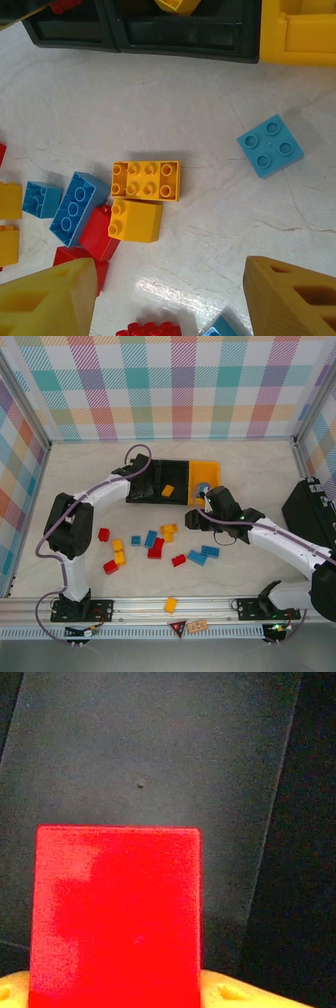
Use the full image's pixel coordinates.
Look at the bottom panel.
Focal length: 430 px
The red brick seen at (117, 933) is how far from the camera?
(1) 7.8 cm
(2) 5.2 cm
(1) 7.8 cm

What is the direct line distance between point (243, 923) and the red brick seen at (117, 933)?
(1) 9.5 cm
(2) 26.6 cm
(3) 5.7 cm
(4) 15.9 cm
(1) 9.5 cm

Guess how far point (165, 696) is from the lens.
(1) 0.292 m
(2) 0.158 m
(2) 0.158 m

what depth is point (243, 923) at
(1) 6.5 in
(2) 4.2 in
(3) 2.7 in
(1) 6.5 in

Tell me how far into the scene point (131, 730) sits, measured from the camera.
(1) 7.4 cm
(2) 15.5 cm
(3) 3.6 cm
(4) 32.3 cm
(2) 15.5 cm

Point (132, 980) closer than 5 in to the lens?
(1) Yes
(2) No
(1) Yes

